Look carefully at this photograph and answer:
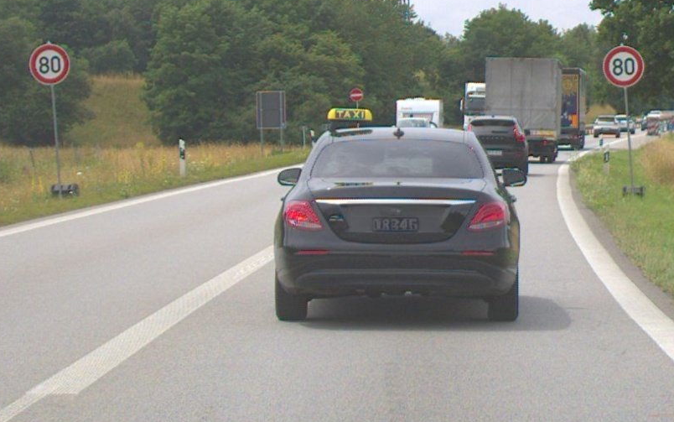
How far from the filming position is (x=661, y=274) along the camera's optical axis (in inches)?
1106

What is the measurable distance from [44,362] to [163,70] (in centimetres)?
3590

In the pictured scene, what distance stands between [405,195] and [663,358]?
109 inches

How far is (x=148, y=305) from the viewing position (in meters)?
23.5

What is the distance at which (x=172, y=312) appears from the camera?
72.8 ft

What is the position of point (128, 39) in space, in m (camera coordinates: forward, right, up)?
(53.63, -3.88, 3.16)

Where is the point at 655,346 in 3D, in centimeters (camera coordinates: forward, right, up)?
(1914, 213, -90)

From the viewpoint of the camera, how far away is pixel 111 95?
5340cm

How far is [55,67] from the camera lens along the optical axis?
174 ft

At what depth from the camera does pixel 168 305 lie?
23.4 m

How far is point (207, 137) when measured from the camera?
6999 cm

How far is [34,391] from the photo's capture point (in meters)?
15.8

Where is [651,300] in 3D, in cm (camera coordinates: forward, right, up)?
(2436, 267, -76)

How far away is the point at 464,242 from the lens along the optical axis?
19828 mm
